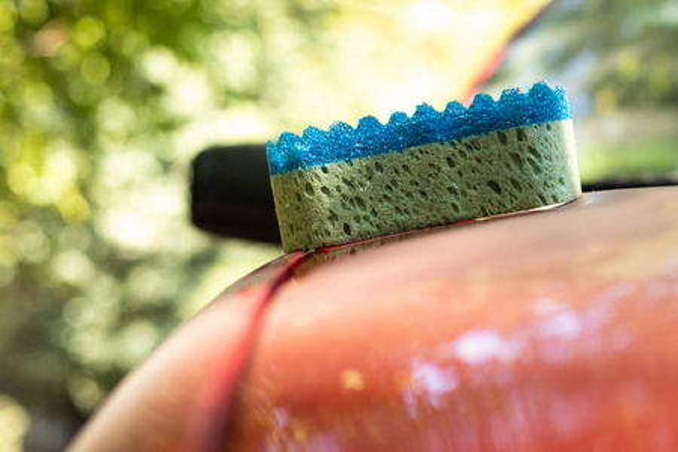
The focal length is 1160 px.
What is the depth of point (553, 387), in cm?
75.8
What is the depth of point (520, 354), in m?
0.77
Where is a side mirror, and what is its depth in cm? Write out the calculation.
Pixel: (234, 193)
Endpoints: (213, 148), (256, 240)
Span in the image = √((256 − 213)² + (240 − 148)²) = 102 px
Physical span ≈ 15.0 cm
Depth = focal length × physical span / span in the image = 1160 × 15.0 / 102 = 170.6 cm
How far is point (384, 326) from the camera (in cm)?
80.1
